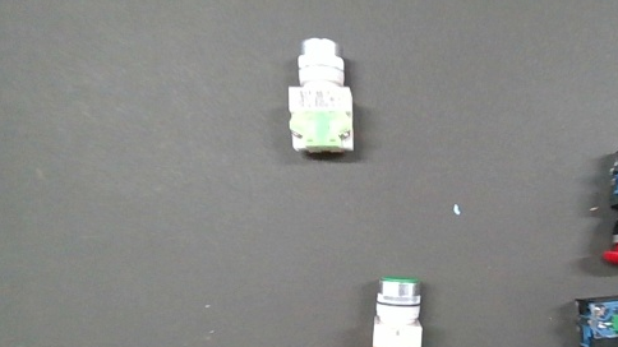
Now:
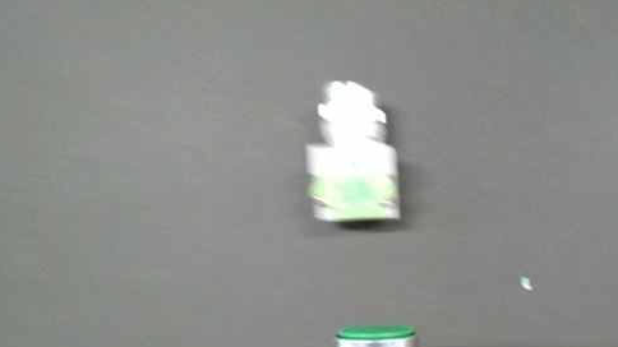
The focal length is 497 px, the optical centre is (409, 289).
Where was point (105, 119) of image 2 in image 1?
[106, 54]
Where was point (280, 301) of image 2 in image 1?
[255, 217]
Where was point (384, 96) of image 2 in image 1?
[345, 50]
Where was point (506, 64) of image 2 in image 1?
[445, 30]
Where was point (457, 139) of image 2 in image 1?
[405, 89]
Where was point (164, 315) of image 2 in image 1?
[155, 225]
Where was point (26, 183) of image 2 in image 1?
[33, 105]
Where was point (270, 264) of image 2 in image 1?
[247, 185]
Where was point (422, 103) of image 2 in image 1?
[377, 58]
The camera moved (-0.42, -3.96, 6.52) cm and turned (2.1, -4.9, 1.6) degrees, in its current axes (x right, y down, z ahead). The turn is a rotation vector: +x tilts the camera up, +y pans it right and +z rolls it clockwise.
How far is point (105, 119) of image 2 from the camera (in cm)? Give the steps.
Match in image 1: (106, 54)
Lens distortion: small
Corrected for the turn = (106, 54) rotated by (-2.1, 4.9, -1.6) degrees = (160, 94)
Shift in x = 160 - 105 = 55 px
Pixels from centre = 160 - 409 = -249 px
Depth = (focal length * move right - pixels from centre * move ahead) / shift = (497 * (-0.42) - (-249) * 6.52) / 55 = (-208.74 - (-1623.48)) / 55 = 1414.74 / 55 = 25.7 cm
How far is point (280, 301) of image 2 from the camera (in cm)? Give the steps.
Match in image 1: (255, 217)
Lens distortion: small
Corrected for the turn = (255, 217) rotated by (-2.1, 4.9, -1.6) degrees = (299, 241)
Shift in y = 241 - 301 = -60 px
Pixels from centre = 241 - 289 = -48 px
Depth = (focal length * move down - pixels from centre * move ahead) / shift = (497 * (-3.96) - (-48) * 6.52) / (-60) = (-1968.12 - (-312.96)) / (-60) = -1655.16 / (-60) = 27.6 cm
